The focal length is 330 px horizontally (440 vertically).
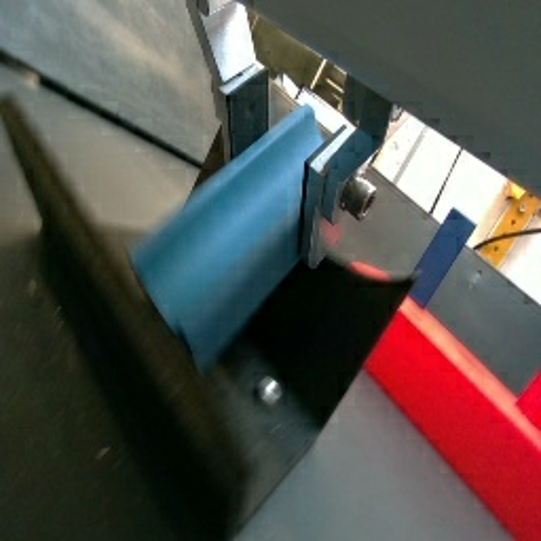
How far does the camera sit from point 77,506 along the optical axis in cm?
7.6

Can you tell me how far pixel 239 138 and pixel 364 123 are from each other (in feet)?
0.17

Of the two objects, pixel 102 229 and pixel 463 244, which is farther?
pixel 463 244

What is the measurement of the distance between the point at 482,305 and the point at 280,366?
463 millimetres

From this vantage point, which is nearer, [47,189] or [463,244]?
[47,189]

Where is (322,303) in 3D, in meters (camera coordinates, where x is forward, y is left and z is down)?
(0.153, -0.027, 0.011)

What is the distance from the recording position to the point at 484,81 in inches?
2.12

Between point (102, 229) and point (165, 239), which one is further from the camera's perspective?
point (102, 229)

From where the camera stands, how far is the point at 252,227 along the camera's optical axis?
12.5cm

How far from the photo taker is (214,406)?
0.12 meters

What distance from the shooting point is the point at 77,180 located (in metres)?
0.19

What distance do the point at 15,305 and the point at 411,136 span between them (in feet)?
2.13

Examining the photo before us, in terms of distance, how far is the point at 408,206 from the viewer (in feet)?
1.82

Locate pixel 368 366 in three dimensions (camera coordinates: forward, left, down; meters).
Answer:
(0.283, -0.090, 0.062)

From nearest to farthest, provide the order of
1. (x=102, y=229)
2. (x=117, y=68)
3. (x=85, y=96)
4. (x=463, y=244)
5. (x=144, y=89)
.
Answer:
(x=102, y=229) < (x=85, y=96) < (x=117, y=68) < (x=144, y=89) < (x=463, y=244)

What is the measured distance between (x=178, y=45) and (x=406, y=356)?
1.239ft

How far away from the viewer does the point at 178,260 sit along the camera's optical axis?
112 mm

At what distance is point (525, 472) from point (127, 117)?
402mm

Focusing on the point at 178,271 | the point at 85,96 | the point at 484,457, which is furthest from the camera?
the point at 85,96

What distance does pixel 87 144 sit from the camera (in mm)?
236

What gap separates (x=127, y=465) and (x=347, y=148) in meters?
0.10

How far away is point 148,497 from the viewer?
87mm

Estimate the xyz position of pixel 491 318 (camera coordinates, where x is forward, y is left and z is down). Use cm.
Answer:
(48.7, -33.9, 5.3)
